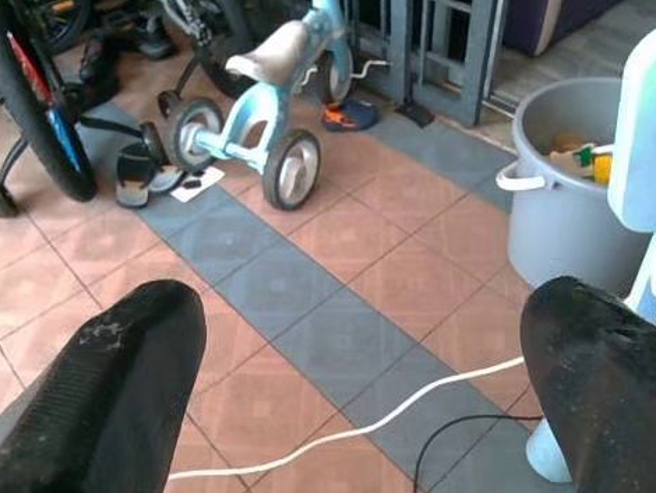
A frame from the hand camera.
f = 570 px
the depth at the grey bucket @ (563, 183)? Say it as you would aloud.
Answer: eighty-four centimetres
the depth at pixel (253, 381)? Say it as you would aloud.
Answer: ninety-eight centimetres
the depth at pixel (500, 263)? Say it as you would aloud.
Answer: one hundred eleven centimetres
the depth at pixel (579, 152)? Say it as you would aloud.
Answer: one hundred four centimetres
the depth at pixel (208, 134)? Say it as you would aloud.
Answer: one hundred thirty-one centimetres
